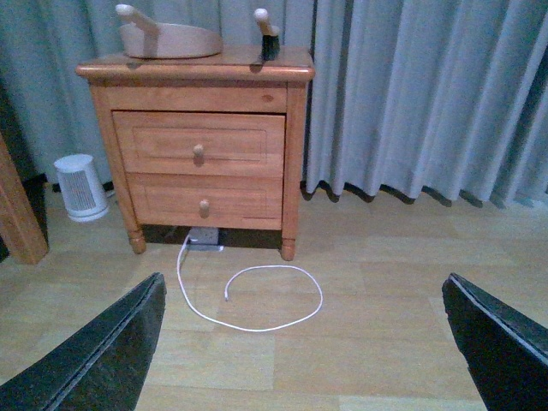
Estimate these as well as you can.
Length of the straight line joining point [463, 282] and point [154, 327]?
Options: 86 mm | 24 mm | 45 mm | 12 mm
86 mm

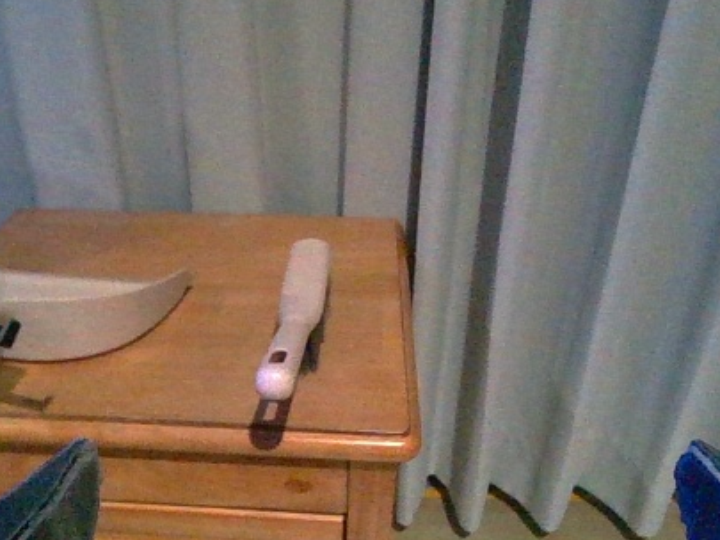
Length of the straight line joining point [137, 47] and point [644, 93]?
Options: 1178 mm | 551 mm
551 mm

